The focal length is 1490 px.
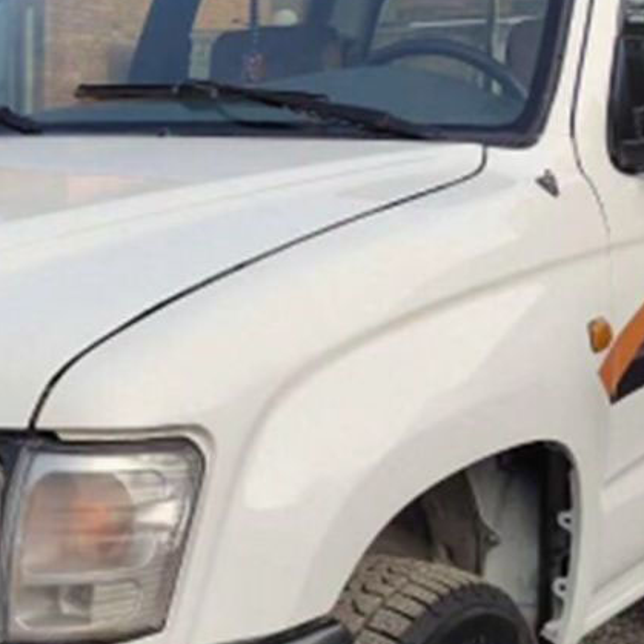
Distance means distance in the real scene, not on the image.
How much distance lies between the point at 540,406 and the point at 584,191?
0.44 m

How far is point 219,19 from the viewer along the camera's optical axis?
10.0 feet

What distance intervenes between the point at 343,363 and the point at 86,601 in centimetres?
44

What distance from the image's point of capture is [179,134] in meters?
2.60

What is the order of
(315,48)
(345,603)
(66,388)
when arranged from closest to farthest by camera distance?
(66,388)
(345,603)
(315,48)

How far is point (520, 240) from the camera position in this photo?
2.20 m

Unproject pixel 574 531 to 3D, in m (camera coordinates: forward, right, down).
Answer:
(2.36, 0.40, 0.33)

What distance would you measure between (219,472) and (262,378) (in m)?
0.12

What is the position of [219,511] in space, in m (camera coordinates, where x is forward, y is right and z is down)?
(1.55, -0.11, 0.20)

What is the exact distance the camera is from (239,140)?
2.51m

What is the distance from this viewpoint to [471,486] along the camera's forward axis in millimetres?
2220

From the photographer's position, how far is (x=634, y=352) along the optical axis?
8.24ft

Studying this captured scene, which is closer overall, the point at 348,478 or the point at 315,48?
the point at 348,478

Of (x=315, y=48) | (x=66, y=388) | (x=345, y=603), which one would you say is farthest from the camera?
(x=315, y=48)

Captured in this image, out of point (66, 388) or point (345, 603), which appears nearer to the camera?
point (66, 388)

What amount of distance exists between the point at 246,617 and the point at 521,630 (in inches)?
25.0

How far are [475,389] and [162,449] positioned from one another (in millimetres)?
585

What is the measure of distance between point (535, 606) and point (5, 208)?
1.08 metres

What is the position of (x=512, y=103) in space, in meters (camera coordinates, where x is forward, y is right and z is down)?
(2.54, 0.32, -0.36)

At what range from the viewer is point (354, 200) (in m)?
2.06

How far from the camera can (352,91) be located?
267 cm

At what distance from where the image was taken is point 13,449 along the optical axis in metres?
1.52
